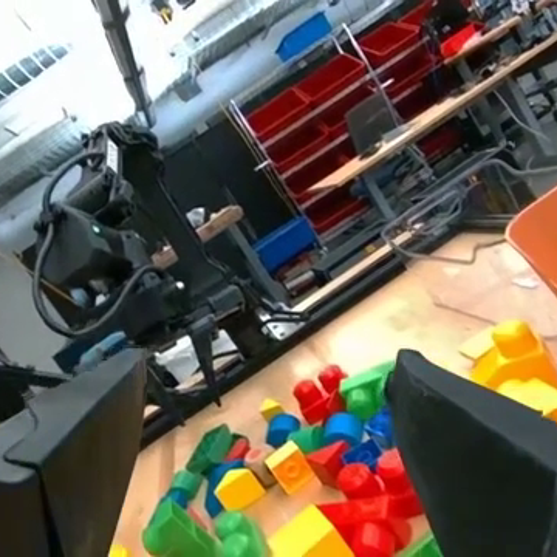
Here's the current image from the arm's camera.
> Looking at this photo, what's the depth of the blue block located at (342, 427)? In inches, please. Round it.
roughly 18 inches
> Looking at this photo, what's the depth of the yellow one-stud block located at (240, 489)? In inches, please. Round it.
roughly 19 inches
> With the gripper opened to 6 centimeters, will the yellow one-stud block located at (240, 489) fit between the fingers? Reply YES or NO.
YES
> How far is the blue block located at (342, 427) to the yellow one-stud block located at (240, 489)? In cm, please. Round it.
roughly 11 centimeters
